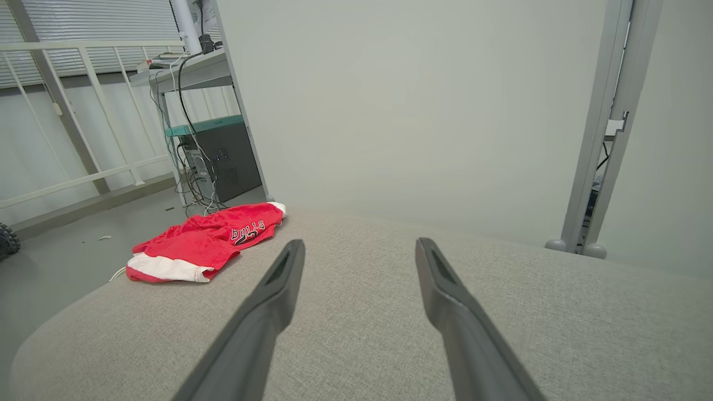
**camera distance: the point at (445,168) less than the point at (96,123)? (yes/no)**
yes

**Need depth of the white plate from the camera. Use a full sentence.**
I can't tell, because I don't see any white plate.

